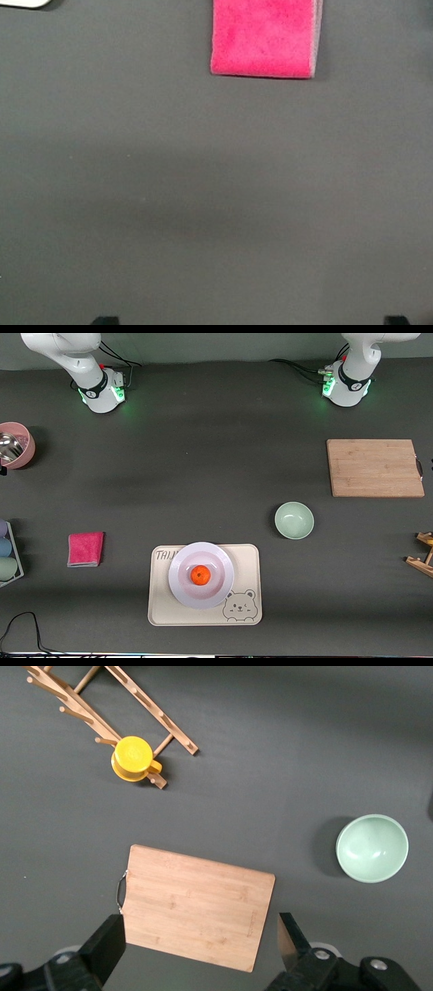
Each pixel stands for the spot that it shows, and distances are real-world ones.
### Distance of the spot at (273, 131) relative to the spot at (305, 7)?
About 14.8 cm.

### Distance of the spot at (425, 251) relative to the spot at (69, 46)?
About 51.3 cm.

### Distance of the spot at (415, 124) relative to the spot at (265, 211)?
About 21.4 cm.

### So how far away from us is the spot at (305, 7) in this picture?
About 48.8 cm.

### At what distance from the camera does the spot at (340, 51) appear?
About 50.7 cm.

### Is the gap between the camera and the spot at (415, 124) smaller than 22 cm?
No.

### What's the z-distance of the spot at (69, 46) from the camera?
About 57.5 cm.

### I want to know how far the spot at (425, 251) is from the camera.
About 54.3 cm.

